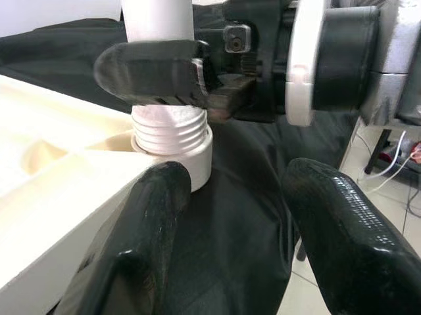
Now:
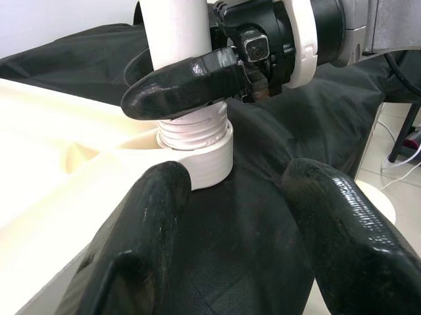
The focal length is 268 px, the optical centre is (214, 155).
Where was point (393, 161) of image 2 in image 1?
[368, 173]
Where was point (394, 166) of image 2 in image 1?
[369, 177]
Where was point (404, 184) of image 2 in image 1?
[377, 196]
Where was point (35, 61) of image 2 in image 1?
[10, 49]
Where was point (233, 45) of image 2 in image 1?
moved
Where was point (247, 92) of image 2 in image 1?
moved
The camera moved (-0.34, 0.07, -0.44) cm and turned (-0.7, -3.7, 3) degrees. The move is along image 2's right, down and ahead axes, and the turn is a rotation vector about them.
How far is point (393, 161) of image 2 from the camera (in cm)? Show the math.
Match in image 1: (368, 173)
Lens distortion: small
Corrected for the turn = (368, 173) rotated by (0.7, 3.7, -3) degrees = (393, 162)
Parallax in y = 162 - 161 = 1 px, too small to triangulate
Depth ≈ 99.4 cm
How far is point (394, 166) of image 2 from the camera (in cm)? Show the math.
Match in image 1: (369, 177)
Lens distortion: small
Corrected for the turn = (369, 177) rotated by (0.7, 3.7, -3) degrees = (394, 166)
Parallax in x = 394 - 394 = 0 px, too small to triangulate
Depth ≈ 98.2 cm
